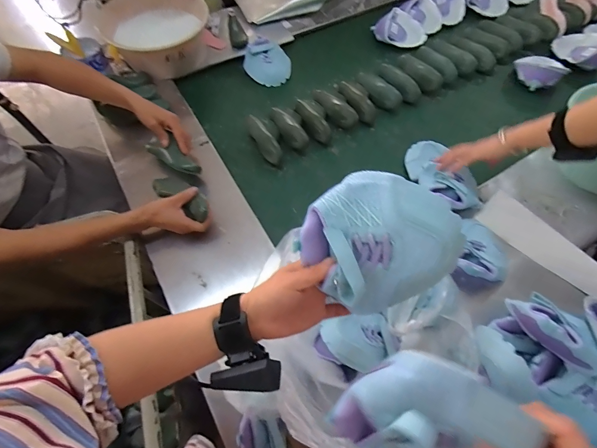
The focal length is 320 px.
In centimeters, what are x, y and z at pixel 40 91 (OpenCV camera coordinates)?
(-165.9, -84.9, 211.0)

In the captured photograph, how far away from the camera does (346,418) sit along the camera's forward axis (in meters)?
0.29

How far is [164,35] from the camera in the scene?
0.96 meters

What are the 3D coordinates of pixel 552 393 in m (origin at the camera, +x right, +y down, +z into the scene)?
(0.405, 0.270, 0.507)

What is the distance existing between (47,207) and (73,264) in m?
0.16

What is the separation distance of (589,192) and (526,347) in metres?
0.49

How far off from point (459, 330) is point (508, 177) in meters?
0.45

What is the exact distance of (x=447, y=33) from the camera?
3.700 feet

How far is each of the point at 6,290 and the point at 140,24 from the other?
846 mm

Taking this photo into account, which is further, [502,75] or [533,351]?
[502,75]

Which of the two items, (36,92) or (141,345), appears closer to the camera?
(141,345)

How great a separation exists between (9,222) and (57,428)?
696 mm

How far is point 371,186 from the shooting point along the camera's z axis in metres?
0.33

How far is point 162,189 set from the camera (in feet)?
2.35

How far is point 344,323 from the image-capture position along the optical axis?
0.55 meters

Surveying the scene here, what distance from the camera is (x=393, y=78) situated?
96.2cm

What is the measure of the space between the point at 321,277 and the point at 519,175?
727 mm

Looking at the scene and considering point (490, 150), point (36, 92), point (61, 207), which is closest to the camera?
point (490, 150)

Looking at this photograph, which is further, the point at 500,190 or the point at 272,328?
the point at 500,190

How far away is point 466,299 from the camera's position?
0.67 meters

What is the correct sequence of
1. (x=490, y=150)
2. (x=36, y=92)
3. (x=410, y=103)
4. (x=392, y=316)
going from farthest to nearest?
(x=36, y=92) > (x=410, y=103) > (x=490, y=150) > (x=392, y=316)

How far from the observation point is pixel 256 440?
1.576 feet

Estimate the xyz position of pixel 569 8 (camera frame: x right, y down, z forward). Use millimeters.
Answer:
(972, -771, 1126)
